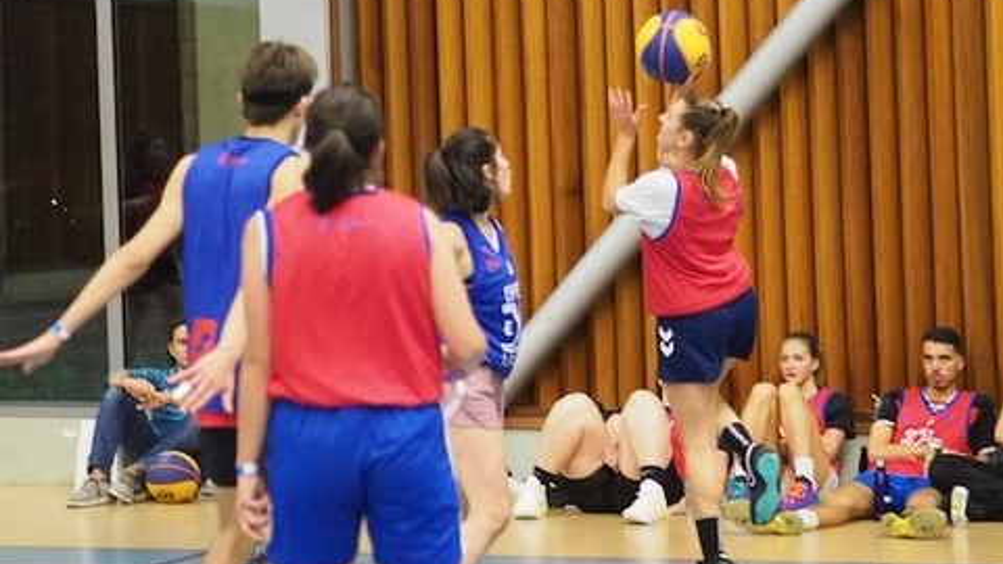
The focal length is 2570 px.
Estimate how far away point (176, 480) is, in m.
13.055
